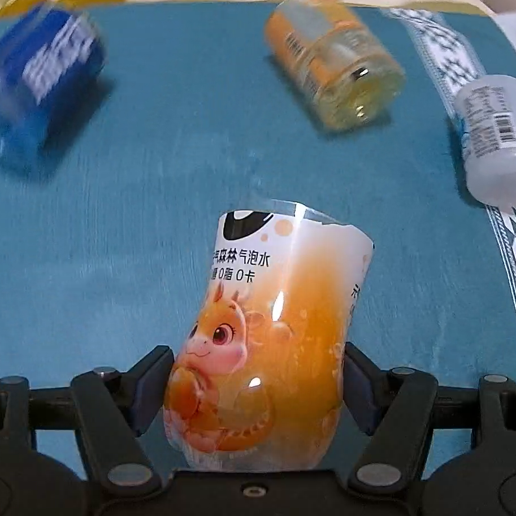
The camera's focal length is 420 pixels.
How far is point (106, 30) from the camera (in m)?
0.261
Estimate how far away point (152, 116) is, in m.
0.240
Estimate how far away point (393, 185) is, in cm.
25.0
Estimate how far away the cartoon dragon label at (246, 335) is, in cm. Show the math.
True span ~ 4.5 cm
Edge pixels: (194, 325), (343, 355)
Span in the image = sqrt((343 - 194)**2 + (355 - 325)**2) = 152 px
Distance from the camera = focal length * true span / span in the image = 420 * 4.5 / 152 = 12.4 cm
